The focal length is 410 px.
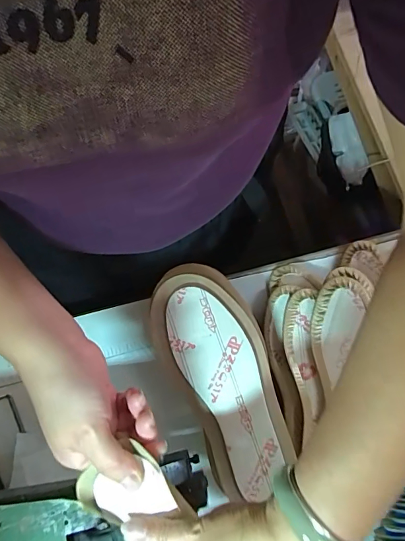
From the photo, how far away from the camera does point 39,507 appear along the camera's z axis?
31.5cm

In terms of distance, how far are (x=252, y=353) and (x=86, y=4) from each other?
0.339 m

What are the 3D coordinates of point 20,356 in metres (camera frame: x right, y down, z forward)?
(-0.131, 0.062, 0.295)

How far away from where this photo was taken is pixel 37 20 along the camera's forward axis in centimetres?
16.7

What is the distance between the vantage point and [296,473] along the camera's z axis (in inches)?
10.26

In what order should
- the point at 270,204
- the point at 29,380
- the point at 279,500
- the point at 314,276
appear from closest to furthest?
the point at 279,500, the point at 29,380, the point at 314,276, the point at 270,204

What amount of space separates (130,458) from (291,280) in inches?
12.57

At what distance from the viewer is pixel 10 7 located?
161 mm

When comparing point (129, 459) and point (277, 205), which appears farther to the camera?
point (277, 205)

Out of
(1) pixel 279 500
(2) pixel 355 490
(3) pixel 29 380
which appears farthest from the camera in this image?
(3) pixel 29 380

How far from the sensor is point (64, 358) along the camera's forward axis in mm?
298

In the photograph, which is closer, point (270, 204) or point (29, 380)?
point (29, 380)

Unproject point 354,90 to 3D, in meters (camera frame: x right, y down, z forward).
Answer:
(0.256, -0.303, 0.698)

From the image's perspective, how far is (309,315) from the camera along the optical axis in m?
0.485

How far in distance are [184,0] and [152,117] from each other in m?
0.049

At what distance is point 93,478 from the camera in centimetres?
30.5

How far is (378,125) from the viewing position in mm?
655

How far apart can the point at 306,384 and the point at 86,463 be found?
0.271 metres

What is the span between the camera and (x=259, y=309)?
53.7cm

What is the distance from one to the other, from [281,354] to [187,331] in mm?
128

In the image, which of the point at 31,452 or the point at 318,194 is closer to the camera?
the point at 31,452

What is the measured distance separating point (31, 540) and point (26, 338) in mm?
157

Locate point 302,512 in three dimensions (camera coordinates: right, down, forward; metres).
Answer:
(0.062, 0.149, 0.248)
